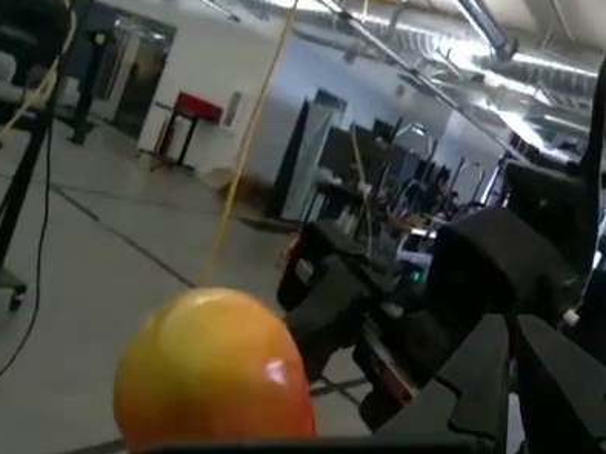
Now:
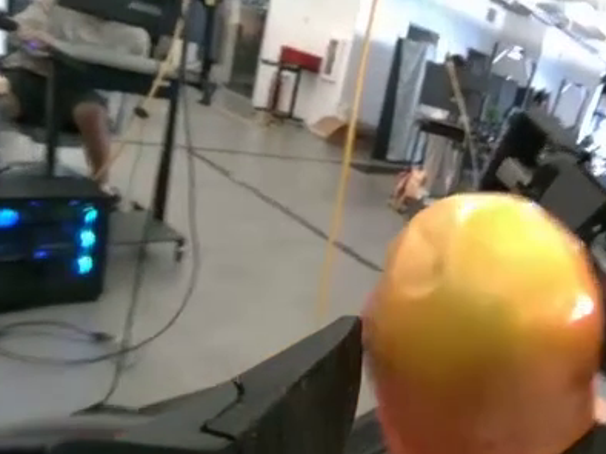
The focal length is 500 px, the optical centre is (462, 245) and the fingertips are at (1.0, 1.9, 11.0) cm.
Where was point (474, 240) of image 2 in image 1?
[192, 323]
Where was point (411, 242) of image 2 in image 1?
[148, 322]
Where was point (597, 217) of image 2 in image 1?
[360, 306]
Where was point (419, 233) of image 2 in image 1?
[154, 316]
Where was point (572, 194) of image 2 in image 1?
[333, 289]
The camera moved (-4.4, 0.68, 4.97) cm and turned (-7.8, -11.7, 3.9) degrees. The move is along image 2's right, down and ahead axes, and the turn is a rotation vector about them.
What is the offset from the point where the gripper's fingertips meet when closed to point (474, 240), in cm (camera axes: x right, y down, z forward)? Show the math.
In image 1: (192, 323)
Lens distortion: small
Without the rotation = (192, 323) rotated by (7.8, 11.7, -3.9) degrees = (318, 264)
Shift in x = 318 - 474 = -156 px
Pixels from centre = 318 - 462 = -144 px
Depth = (focal length * move right - pixels from centre * move ahead) / shift = (500 * (-4.4) - (-144) * 4.97) / (-156) = (-2200 - (-715.68)) / (-156) = -1484.32 / (-156) = 9.5 cm
Right of the camera = (x - centre x) * depth / focal length = (474 - 462) * 9.5 / 500 = 0.2 cm
Down from the camera = (y - centre y) * depth / focal length = (240 - 245) * 9.5 / 500 = -0.1 cm
From the fingertips = (right, down, depth) - fingertips = (0.2, -0.1, 9.5) - (1.0, 1.9, 11.0) = (-0.8, -2.0, -1.5) cm
Is that point where the fingertips would close? no
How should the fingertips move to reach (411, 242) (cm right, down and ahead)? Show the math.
In image 1: (148, 322)
Lens distortion: small
Without the rotation = (148, 322) rotated by (7.8, 11.7, -3.9) degrees = (282, 265)
Shift in x = 282 - 411 = -129 px
Pixels from centre = 282 - 462 = -180 px
Depth = (focal length * move right - pixels from centre * move ahead) / shift = (500 * (-4.4) - (-180) * 4.97) / (-129) = (-2200 - (-894.6)) / (-129) = -1305.4 / (-129) = 10.1 cm
Right of the camera = (x - centre x) * depth / focal length = (411 - 462) * 10.1 / 500 = -1.0 cm
Down from the camera = (y - centre y) * depth / focal length = (242 - 245) * 10.1 / 500 = -0.1 cm
From the fingertips = (right, down, depth) - fingertips = (-1.0, -0.1, 10.1) - (1.0, 1.9, 11.0) = (-2.0, -2.0, -0.9) cm
Is that point where the fingertips would close? no
